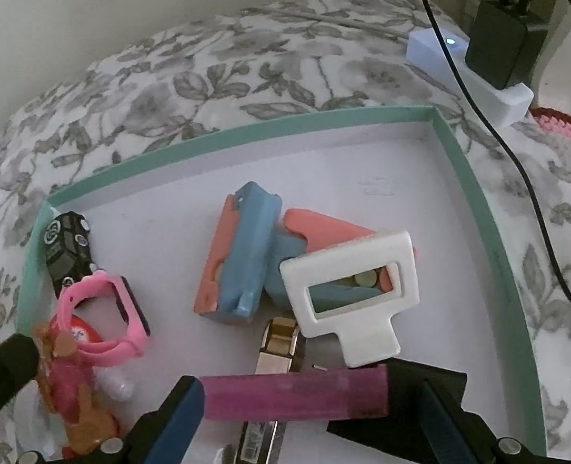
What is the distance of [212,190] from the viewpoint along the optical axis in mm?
205

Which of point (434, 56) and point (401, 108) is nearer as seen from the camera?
point (401, 108)

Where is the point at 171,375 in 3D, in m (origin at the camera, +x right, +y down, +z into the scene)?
(-0.062, 0.073, 0.152)

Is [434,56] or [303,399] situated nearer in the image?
[303,399]

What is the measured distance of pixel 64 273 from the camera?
17.3cm

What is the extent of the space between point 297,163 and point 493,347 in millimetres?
156

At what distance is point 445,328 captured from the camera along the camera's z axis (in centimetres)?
14.2

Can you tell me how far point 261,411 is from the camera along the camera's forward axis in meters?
0.108

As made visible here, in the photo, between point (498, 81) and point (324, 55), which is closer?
point (498, 81)

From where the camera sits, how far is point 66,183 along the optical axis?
24.9 centimetres

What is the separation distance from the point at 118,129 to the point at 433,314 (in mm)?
292

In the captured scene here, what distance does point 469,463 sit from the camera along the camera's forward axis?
0.180 feet

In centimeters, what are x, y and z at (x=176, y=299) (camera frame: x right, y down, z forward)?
(-6.2, 3.6, 17.2)

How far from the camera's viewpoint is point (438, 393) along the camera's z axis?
3.39 inches

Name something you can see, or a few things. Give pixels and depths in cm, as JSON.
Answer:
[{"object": "teal-rimmed box", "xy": [486, 216], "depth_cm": 14.3}]

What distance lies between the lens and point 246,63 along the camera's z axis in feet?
0.868

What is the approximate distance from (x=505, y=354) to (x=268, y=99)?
23.7cm

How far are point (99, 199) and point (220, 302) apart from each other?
15.1 cm
